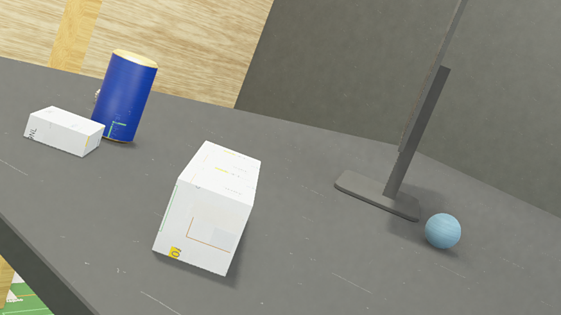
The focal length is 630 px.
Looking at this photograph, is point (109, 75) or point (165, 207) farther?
point (109, 75)

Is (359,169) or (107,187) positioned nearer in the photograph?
(107,187)

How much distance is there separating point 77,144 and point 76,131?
15 mm

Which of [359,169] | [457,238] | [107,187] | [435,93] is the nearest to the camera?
[107,187]

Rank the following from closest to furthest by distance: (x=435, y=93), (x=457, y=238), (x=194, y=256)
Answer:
1. (x=194, y=256)
2. (x=457, y=238)
3. (x=435, y=93)

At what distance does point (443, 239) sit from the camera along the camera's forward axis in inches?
38.83

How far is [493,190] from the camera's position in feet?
7.038

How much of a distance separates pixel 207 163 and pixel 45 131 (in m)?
0.232

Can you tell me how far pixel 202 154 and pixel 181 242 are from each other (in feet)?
0.453

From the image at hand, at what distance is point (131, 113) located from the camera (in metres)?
0.880

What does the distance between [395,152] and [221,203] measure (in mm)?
1629

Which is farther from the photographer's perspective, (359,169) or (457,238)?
(359,169)

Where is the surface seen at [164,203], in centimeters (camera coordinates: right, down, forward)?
(-13.2, 5.3, 71.3)

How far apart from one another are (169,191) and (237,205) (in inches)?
8.66

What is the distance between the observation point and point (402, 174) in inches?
47.51

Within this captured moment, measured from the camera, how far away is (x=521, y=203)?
2.106 m

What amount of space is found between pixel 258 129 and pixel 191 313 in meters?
1.015

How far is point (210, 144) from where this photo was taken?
0.748 metres

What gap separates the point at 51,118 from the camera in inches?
30.08

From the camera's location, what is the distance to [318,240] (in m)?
0.803

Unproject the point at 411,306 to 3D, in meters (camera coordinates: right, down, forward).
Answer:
(0.145, 0.165, 0.695)

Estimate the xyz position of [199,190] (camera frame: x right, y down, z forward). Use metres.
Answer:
(-0.072, 0.030, 0.563)

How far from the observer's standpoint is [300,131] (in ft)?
5.672
